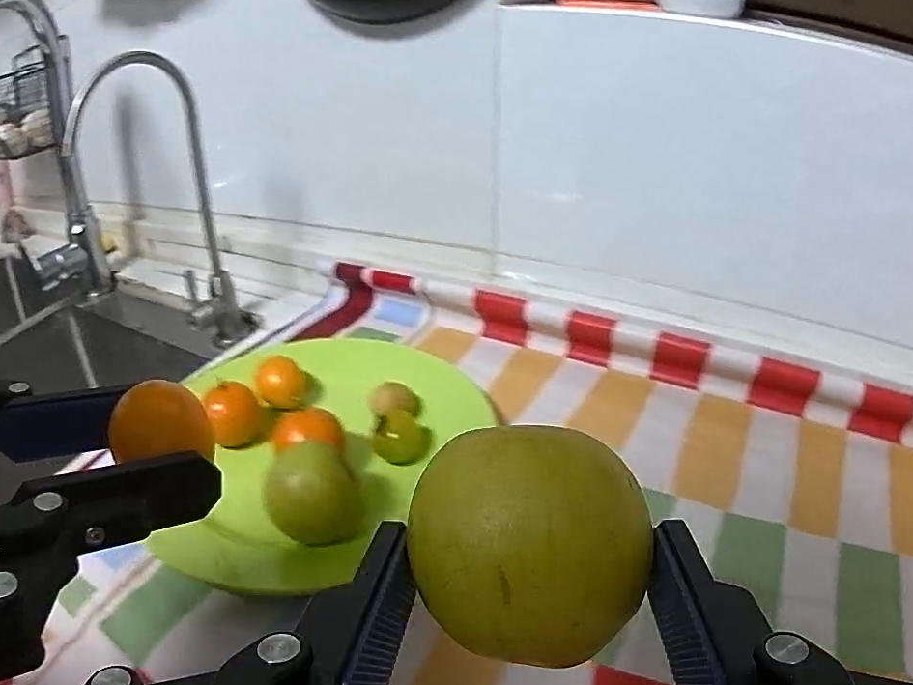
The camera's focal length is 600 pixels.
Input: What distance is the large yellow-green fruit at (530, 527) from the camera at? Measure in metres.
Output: 0.098 m
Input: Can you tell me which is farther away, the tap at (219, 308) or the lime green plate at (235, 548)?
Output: the tap
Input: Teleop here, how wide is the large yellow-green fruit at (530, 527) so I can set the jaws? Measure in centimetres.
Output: 4.6 cm
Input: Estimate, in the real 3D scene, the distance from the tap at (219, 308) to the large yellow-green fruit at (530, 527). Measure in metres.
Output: 0.453 m
